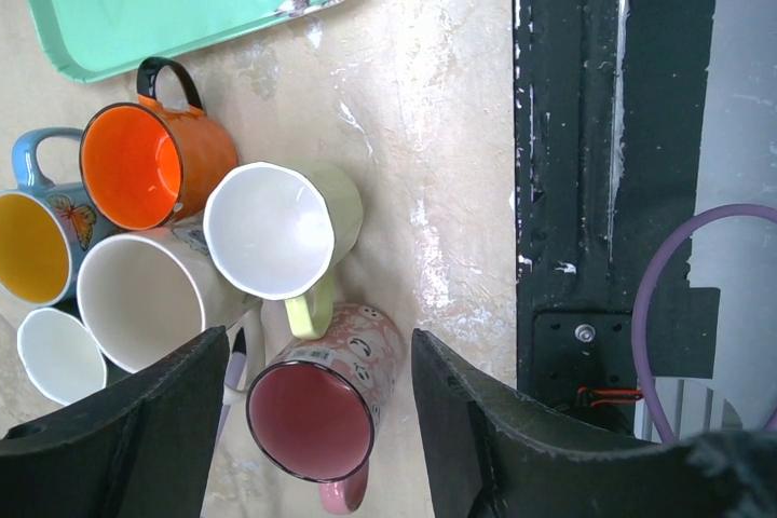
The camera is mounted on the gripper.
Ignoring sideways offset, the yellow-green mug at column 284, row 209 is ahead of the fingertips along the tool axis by fourteen centimetres.
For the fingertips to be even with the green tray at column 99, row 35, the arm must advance thirty-three centimetres.
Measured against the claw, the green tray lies left.
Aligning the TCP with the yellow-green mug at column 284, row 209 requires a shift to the left.
